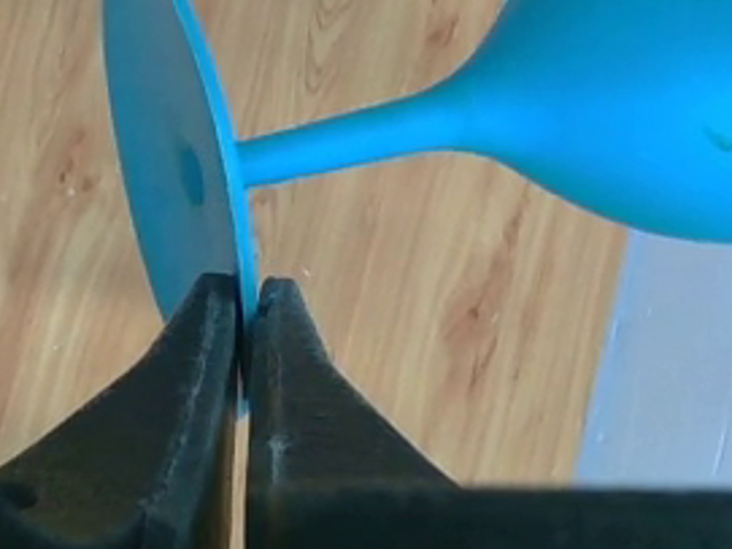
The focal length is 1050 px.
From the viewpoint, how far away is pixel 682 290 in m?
0.70

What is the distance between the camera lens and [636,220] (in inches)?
7.48

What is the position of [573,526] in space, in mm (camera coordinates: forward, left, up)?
(35, -7, -8)

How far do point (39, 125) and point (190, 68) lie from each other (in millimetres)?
250

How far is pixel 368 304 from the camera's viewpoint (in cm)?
53.3

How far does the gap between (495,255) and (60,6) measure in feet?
1.02

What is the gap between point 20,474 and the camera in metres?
0.08

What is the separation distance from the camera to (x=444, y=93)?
17.7 centimetres

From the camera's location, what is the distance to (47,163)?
38.1cm

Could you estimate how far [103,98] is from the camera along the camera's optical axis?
1.294 feet

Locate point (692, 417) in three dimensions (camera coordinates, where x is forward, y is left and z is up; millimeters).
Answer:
(683, -203, -88)

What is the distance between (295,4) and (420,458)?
39.8 centimetres

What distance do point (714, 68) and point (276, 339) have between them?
0.09 meters

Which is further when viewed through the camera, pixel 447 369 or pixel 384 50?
pixel 447 369

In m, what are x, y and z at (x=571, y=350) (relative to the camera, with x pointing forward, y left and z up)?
(0.687, -0.130, -0.046)

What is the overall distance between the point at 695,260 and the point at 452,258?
8.03 inches

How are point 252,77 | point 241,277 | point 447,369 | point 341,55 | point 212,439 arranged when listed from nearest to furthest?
point 212,439 < point 241,277 < point 252,77 < point 341,55 < point 447,369

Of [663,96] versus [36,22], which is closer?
[663,96]

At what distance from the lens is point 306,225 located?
489mm

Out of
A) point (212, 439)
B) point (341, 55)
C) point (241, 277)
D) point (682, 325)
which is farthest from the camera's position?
point (682, 325)

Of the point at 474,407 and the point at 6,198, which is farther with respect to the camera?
the point at 474,407

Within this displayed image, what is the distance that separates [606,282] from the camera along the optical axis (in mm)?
709

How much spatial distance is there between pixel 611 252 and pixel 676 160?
542 millimetres
